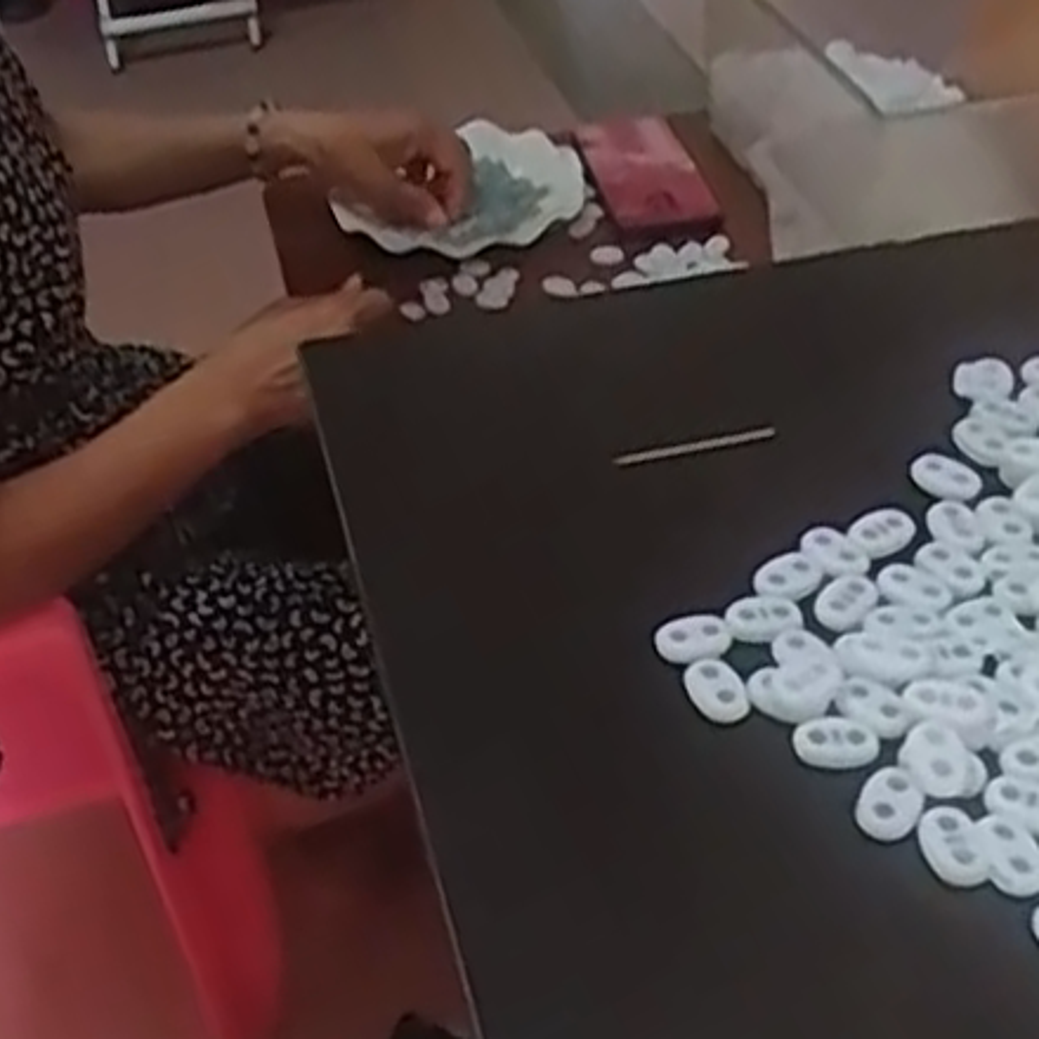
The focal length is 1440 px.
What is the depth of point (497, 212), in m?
1.05
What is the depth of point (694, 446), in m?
0.50
